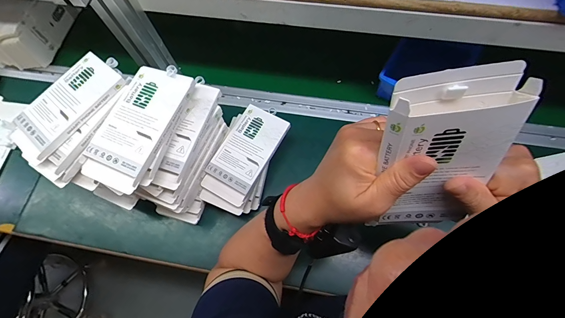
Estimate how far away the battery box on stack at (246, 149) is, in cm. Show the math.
Edge pixels: (269, 112), (217, 195)
Real span: about 15.5 cm
Span in the image = sqrt((269 - 217)^2 + (195 - 112)^2) = 98 px
Focal length: about 300 px
Depth = focal length * real span / span in the image = 300 * 15.5 / 98 = 47.4 cm
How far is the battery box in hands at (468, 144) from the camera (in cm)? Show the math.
Edge pixels: (390, 101), (538, 101)
Real span: about 10.8 cm
Span in the image = 538 - 390 = 148 px
Depth = focal length * real span / span in the image = 300 * 10.8 / 148 = 21.9 cm
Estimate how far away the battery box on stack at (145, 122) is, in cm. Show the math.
Edge pixels: (176, 74), (102, 184)
Real span: about 16.7 cm
Span in the image = sqrt((176 - 102)^2 + (184 - 74)^2) = 133 px
Depth = focal length * real span / span in the image = 300 * 16.7 / 133 = 37.7 cm
